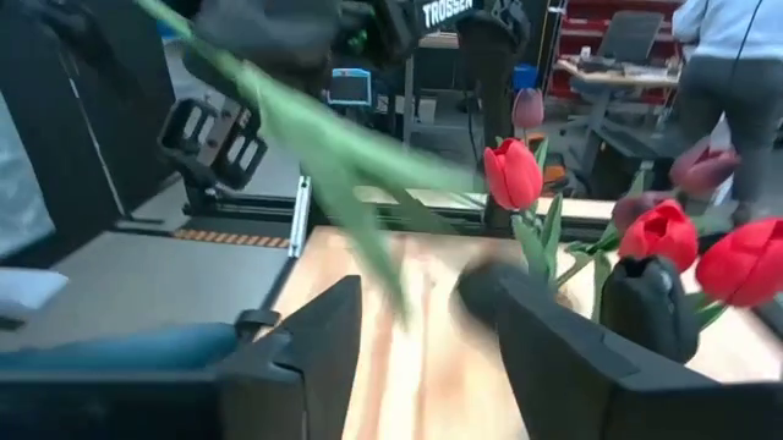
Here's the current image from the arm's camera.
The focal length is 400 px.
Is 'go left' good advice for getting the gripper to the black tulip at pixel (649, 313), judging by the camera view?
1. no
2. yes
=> 1.
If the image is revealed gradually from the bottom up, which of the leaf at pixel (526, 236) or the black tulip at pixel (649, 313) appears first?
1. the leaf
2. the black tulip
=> 2.
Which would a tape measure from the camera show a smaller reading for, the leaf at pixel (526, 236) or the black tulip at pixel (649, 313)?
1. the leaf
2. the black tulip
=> 2.
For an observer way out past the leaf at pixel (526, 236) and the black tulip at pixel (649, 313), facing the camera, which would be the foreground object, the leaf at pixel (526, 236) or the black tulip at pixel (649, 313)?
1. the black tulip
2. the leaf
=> 2.
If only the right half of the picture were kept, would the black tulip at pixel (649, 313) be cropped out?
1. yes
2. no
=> 2.
